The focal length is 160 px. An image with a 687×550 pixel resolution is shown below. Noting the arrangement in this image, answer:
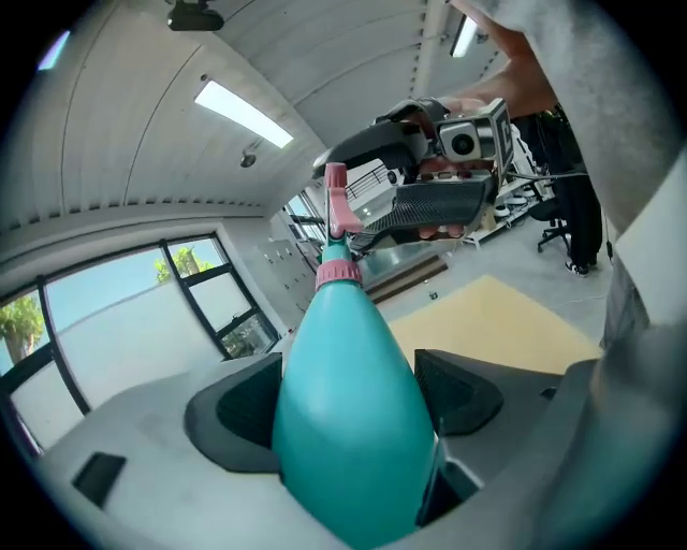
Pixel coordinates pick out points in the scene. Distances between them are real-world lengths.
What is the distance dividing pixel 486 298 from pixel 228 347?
260.0 cm

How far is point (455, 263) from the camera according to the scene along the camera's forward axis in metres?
2.264

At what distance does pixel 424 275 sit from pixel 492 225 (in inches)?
55.60

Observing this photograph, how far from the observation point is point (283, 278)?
2.333 meters

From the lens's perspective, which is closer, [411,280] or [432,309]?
[432,309]

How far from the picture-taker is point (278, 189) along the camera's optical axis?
2893mm

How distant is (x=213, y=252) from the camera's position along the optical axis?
2194 mm

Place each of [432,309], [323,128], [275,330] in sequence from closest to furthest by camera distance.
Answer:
[432,309]
[323,128]
[275,330]

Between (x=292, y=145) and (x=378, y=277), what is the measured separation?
2679mm

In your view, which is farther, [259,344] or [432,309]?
[259,344]

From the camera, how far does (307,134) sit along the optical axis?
5.694 ft

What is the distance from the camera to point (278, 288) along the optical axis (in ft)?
7.462

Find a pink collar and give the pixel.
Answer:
(338, 273)

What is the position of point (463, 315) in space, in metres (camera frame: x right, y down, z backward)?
(0.327, 0.117, -0.398)

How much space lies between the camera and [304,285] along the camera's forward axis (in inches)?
106.10

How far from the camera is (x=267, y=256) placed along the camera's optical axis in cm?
224.5

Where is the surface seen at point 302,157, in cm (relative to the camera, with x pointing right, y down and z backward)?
(-76.9, -197.5, -234.7)

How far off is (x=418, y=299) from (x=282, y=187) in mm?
3164
